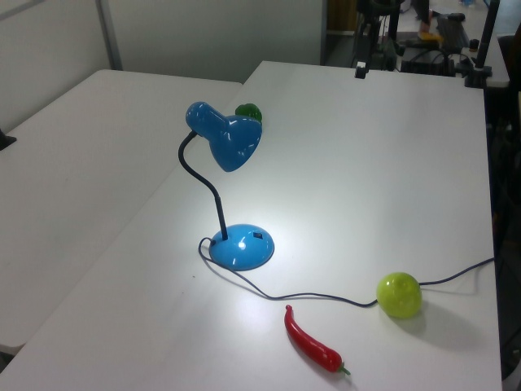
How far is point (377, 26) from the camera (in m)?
0.973
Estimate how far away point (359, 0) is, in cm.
95.0
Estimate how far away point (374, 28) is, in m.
0.962
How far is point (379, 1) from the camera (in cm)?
93.1
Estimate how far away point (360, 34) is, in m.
0.945
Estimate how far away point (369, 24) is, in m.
0.958
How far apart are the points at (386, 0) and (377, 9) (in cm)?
2.2
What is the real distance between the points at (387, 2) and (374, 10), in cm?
2.7
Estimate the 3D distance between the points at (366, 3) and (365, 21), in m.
0.032
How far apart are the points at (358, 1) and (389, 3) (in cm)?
5.9
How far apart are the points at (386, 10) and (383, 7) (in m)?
0.011
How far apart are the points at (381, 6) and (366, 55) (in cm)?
9.3
